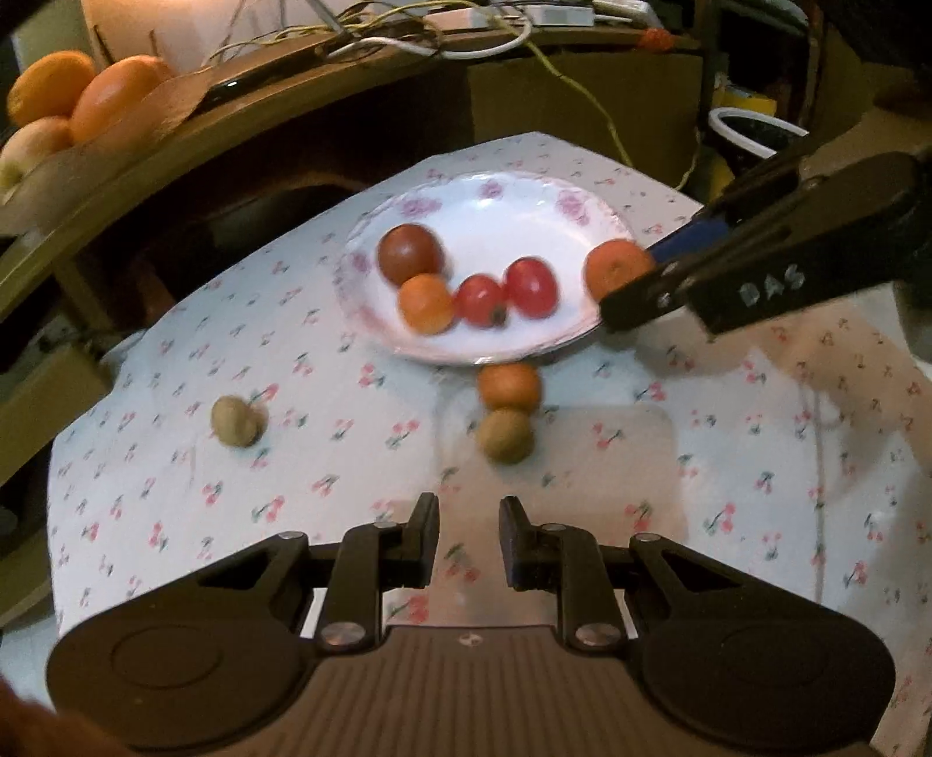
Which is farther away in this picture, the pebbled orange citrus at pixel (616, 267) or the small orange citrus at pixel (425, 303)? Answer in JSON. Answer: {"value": "small orange citrus"}
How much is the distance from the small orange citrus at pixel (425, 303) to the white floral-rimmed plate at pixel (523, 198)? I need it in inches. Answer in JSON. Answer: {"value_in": 5.2}
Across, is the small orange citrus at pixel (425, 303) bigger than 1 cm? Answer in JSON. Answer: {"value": true}
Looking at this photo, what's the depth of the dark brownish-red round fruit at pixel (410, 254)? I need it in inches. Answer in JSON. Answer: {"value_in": 9.2}
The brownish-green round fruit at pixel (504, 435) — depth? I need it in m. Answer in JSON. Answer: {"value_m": 0.186}
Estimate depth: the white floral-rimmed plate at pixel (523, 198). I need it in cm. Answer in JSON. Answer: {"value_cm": 28.7}
